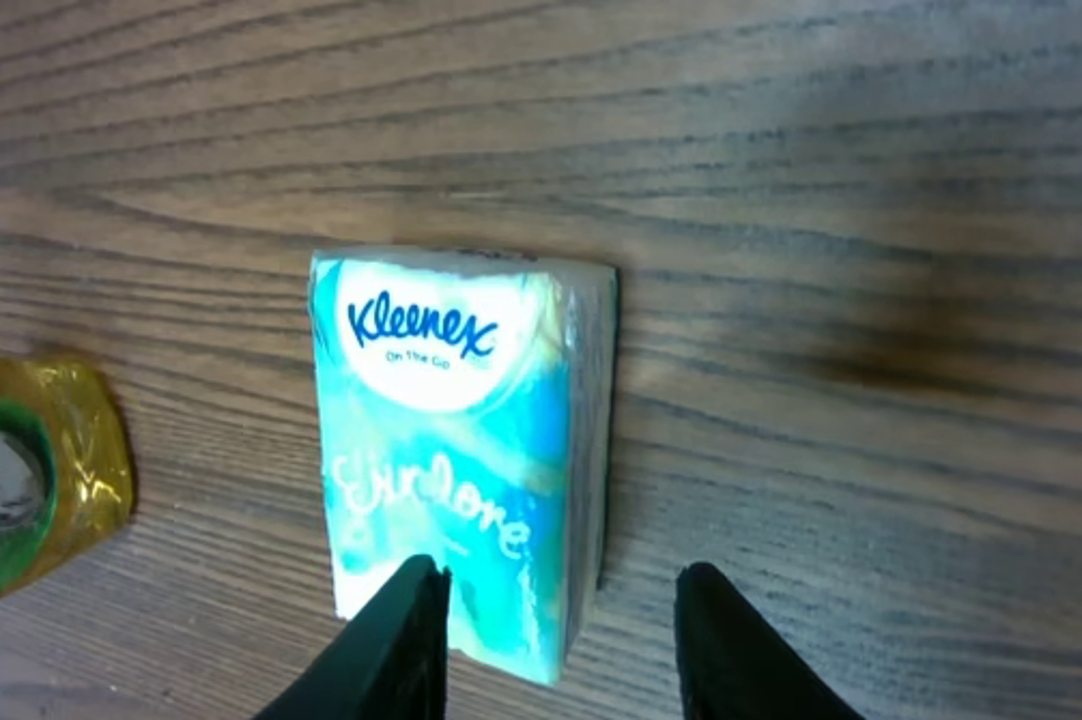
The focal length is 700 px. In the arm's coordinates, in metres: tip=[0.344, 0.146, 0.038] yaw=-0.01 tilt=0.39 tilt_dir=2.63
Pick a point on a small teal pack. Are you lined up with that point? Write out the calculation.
Small teal pack: at (465, 336)
Going straight down, the gripper lands at: (662, 463)
Offset right in the image ~ -0.026 m
Offset up in the image ~ 0.030 m
Image right, in the arm's axes = (cos(yaw), sin(yaw)) = (cos(-0.01), sin(-0.01)) = (1.000, -0.010)
Image up, in the arm's axes = (-sin(yaw), cos(yaw)) = (0.010, 1.000)
Move = offset right * image right + offset up * image up = -0.026 * (1.000, -0.010) + 0.030 * (0.010, 1.000) = (-0.026, 0.030) m
Target = tip + move = (0.344, 0.146) + (-0.026, 0.030) = (0.318, 0.176) m
Distance to move = sqrt((-0.026)**2 + 0.030**2) = 0.040 m
Lined up (within 0.02 m)? 0.040 >= 0.02, so no
